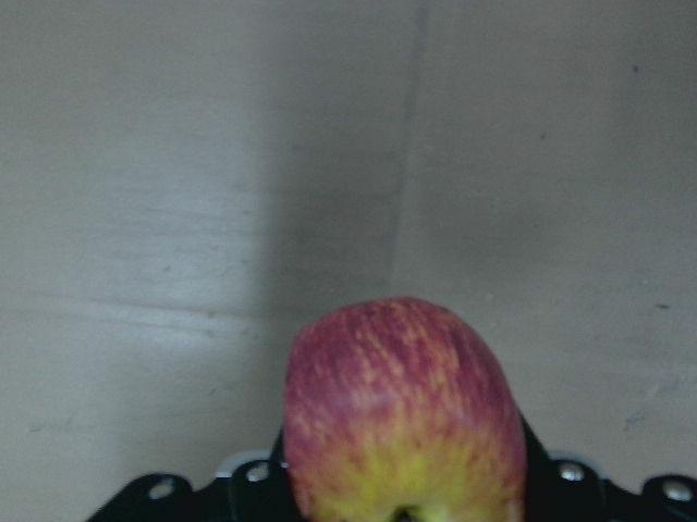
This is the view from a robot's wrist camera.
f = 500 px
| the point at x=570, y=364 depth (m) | 0.246 |
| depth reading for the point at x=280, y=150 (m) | 0.235 |
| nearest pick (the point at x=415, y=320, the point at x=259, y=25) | point at x=415, y=320 |
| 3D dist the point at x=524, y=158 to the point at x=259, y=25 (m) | 0.133 |
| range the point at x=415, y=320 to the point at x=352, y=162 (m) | 0.133 |
